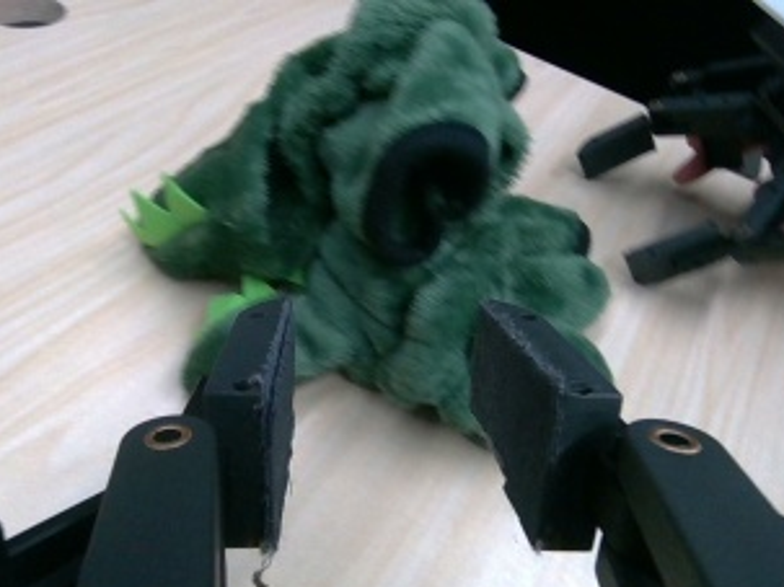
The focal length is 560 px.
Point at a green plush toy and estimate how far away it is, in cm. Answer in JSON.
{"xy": [345, 208], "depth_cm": 17.2}
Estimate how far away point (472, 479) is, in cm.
19.9
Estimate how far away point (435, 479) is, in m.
0.196
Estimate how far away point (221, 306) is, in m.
0.198
